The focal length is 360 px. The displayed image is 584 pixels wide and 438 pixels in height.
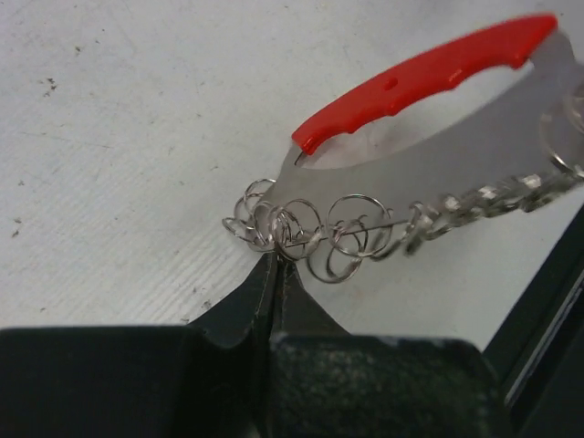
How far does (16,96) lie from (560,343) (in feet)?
1.046

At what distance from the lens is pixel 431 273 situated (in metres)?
0.187

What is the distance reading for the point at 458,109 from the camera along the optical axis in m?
0.210

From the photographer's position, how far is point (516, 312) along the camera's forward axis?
0.187m

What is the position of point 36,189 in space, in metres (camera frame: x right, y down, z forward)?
(-0.129, -0.017, 0.181)

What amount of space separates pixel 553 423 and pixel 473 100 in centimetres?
17.7

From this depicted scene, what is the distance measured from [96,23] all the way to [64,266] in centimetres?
14.1

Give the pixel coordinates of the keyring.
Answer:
(359, 226)

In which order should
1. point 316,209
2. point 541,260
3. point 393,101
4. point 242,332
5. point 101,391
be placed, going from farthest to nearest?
point 541,260 > point 316,209 > point 393,101 > point 242,332 > point 101,391

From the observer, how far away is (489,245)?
19.3cm

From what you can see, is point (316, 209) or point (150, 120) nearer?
point (316, 209)

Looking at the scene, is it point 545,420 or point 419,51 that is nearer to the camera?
point 545,420

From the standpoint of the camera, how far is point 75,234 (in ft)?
0.583

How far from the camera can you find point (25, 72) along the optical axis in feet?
0.641

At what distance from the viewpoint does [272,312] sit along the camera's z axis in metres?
0.088

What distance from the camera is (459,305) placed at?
18.4 centimetres

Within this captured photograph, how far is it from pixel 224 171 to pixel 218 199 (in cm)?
1.6

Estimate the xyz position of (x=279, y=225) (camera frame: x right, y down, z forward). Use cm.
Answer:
(-0.5, 0.1, 17.2)
